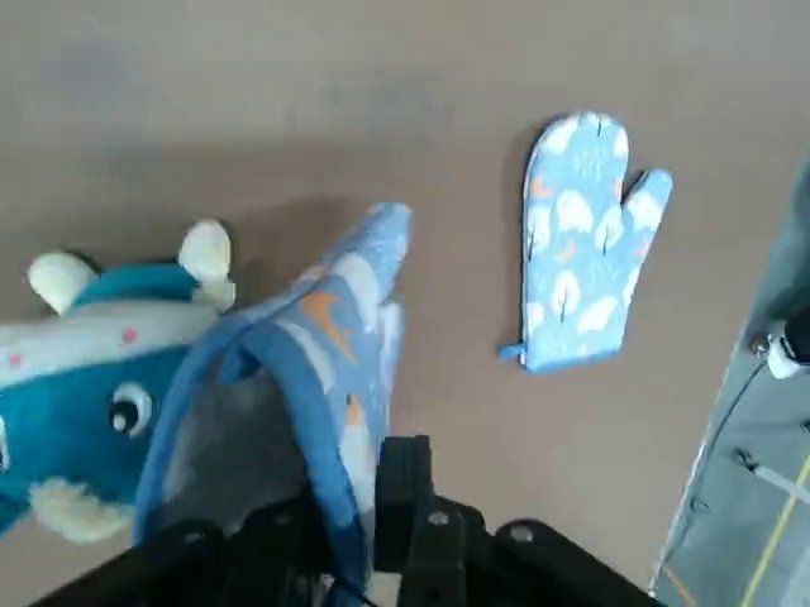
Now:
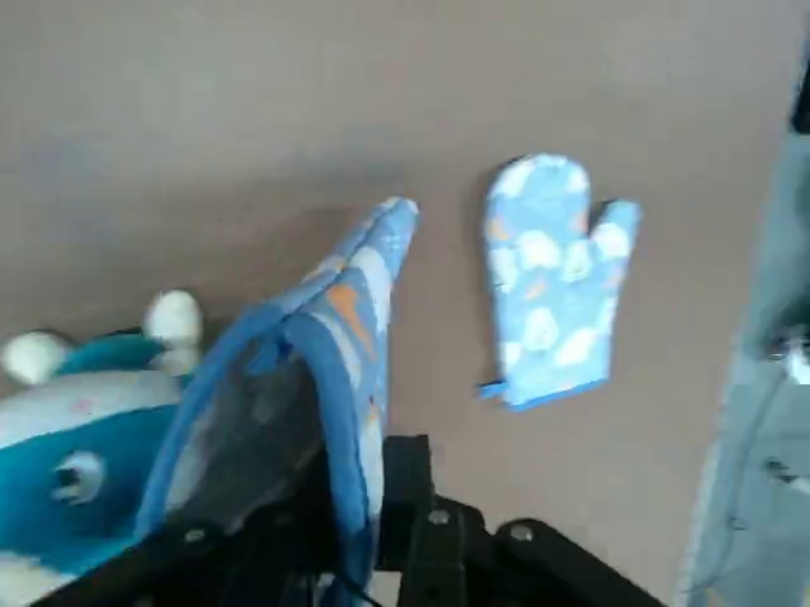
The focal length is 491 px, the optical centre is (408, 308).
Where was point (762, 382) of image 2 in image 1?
[741, 372]
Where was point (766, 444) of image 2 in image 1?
[735, 432]
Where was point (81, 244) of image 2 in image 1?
[113, 163]
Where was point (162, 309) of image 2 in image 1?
[195, 240]
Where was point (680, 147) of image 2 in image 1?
[720, 120]
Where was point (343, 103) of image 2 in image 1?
[396, 37]
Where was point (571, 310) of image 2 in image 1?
[596, 277]
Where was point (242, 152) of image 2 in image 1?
[288, 80]
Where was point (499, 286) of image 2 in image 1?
[531, 246]
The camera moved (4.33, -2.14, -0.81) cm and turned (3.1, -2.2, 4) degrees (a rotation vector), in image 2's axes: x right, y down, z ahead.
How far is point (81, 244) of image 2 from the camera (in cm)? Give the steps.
Same point in image 1: (113, 163)
Lens distortion: small
Without the rotation = (113, 163) rotated by (-3.1, 2.2, -4) degrees = (134, 214)
Parallax in x = 134 - 81 = 53 px
Pixels from centre = 134 - 408 = -274 px
Depth = (focal length * move right - pixels from centre * move ahead) / parallax = (491 * 4.33 - (-274) * (-0.81)) / 53 = (2126.03 - 221.94) / 53 = 1904.09 / 53 = 35.9 cm
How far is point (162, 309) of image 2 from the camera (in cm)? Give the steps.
Same point in image 1: (195, 240)
Lens distortion: small
Without the rotation = (195, 240) rotated by (-3.1, 2.2, -4) degrees = (215, 282)
Parallax in x = 215 - 162 = 53 px
Pixels from centre = 215 - 408 = -193 px
Depth = (focal length * move right - pixels from centre * move ahead) / parallax = (491 * 4.33 - (-193) * (-0.81)) / 53 = (2126.03 - 156.33) / 53 = 1969.7 / 53 = 37.2 cm
